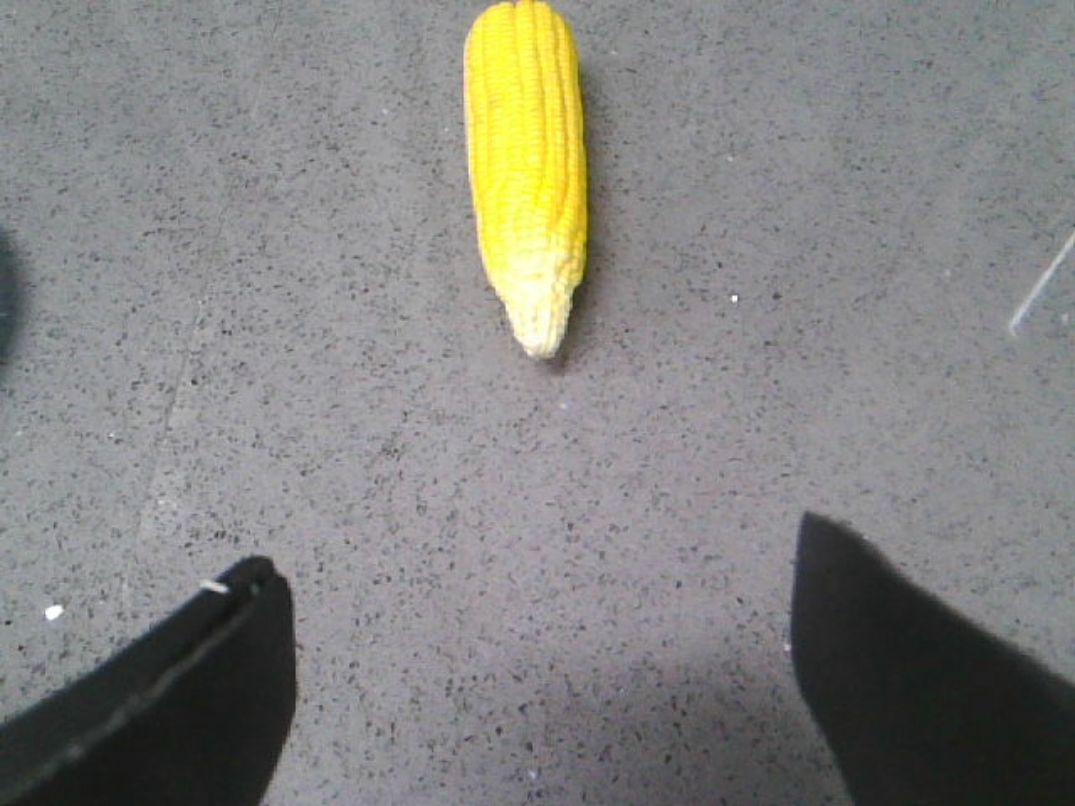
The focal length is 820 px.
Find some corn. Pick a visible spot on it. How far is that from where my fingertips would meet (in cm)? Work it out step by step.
Where the fingertips would meet: at (553, 610), depth ≈ 11.7 cm
Corn: at (521, 59), depth ≈ 35.1 cm
Forward = object depth − fingertip depth = 35.1 − 11.7 = 23.4 cm
Right of the fingertips ≈ -0.8 cm
Down from the fingertips ≈ -16.9 cm
Straight-line distance = √(forward² + right² + down²) = √(23.4² + (-0.8)² + (-16.9)²) = 28.9 cm
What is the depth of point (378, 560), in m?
0.28
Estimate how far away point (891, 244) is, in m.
0.36
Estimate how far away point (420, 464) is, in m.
0.30
